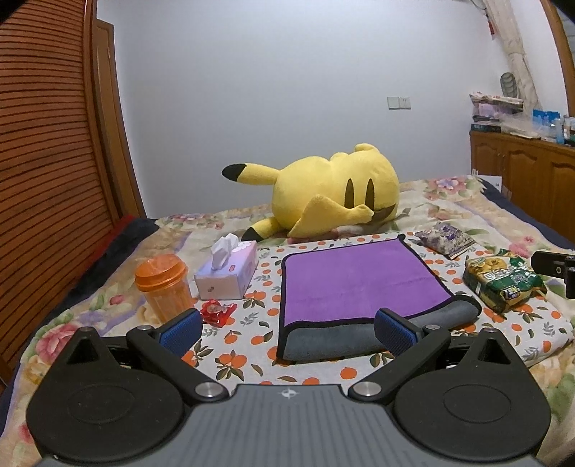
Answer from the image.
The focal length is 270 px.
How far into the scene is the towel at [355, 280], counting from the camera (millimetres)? Somewhere near 487 mm.
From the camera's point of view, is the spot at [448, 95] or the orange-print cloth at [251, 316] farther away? That's the spot at [448, 95].
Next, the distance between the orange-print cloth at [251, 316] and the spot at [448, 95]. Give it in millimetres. 1999 mm
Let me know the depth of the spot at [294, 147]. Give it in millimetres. Roughly 1684 mm from the viewpoint.
